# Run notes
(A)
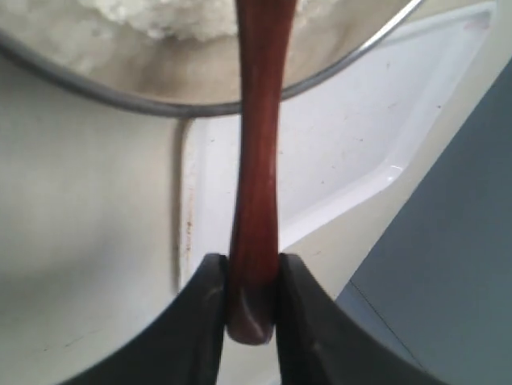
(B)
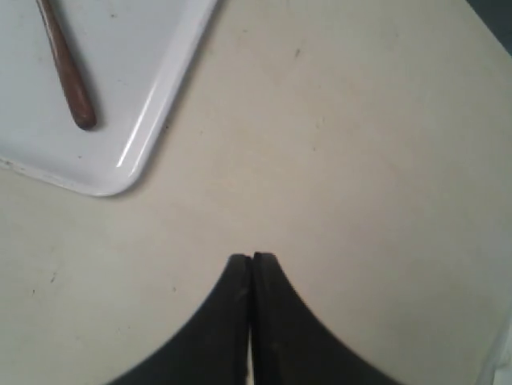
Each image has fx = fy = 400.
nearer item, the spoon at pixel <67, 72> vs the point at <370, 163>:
the spoon at pixel <67, 72>
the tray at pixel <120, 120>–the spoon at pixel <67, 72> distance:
1.9 inches
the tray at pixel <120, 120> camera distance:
12.1 inches
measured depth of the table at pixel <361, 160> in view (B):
16.2 inches
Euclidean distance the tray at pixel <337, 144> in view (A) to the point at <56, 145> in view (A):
7.7 inches
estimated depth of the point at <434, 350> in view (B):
19.2 inches
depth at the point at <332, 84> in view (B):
15.1 inches
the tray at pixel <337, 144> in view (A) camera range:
11.3 inches
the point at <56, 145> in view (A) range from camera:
5.7 inches
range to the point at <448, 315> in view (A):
34.5 inches
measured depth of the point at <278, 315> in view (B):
3.3 inches
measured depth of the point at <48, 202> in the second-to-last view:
6.3 inches
